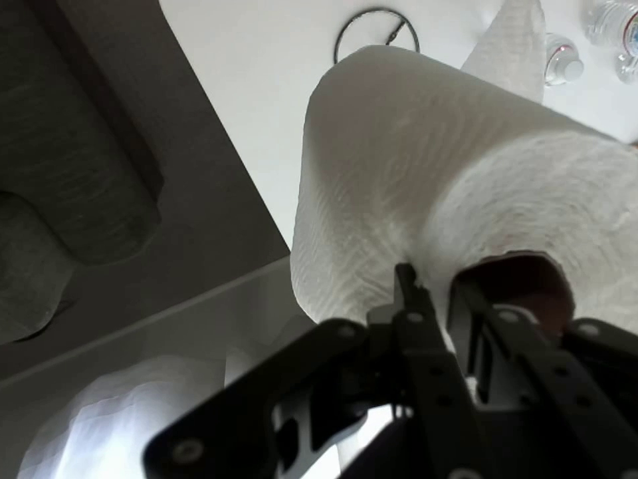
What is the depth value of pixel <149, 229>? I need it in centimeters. 120.2 cm
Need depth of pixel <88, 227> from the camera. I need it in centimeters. 111.5 cm
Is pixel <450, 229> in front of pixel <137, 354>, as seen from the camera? yes
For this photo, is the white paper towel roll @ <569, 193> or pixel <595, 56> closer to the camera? the white paper towel roll @ <569, 193>
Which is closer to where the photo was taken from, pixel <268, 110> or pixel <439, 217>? pixel <439, 217>
